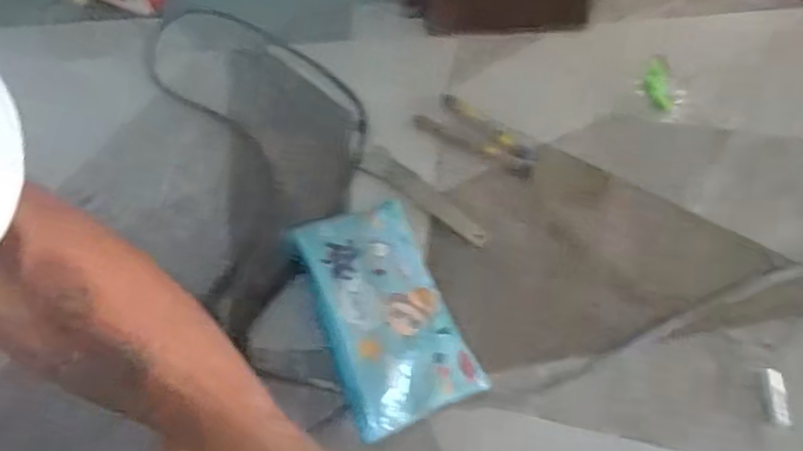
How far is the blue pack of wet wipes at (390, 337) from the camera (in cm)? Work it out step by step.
Opposite edges: (333, 217), (427, 416)
Real size ≈ 18.3 cm
Apparent size = sqrt((427 - 333)^2 + (416 - 217)^2) = 220 px
Focal length ≈ 610 px
Distance from the camera = focal length * real size / apparent size = 610 * 18.3 / 220 = 50.7 cm
